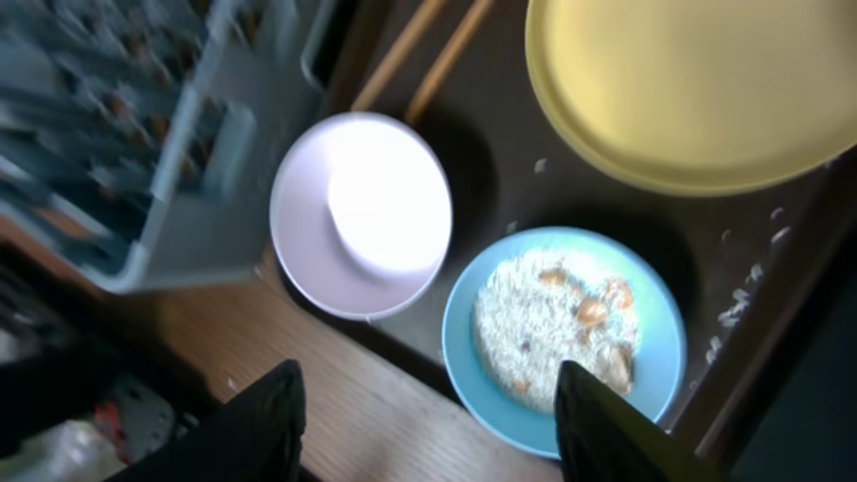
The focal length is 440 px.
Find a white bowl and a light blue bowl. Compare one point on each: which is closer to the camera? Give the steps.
White bowl: at (362, 205), depth ≈ 30.5 cm
Light blue bowl: at (525, 427), depth ≈ 24.9 cm
Compare the depths: 24.9 < 30.5
Closer: light blue bowl
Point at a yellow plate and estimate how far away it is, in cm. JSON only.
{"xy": [698, 89], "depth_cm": 23.7}
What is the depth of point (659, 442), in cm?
6.3
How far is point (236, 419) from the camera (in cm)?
7.3
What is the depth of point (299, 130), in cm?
30.7
